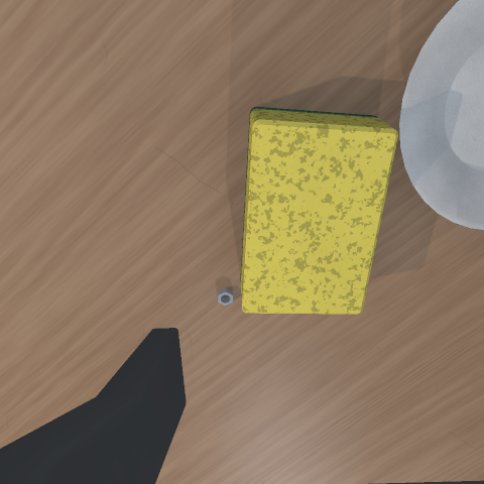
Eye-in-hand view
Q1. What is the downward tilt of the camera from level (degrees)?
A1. 63°

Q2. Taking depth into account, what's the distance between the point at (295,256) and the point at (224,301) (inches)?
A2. 3 inches

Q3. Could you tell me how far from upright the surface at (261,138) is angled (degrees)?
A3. 88°

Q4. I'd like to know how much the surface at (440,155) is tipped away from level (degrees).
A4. 29°

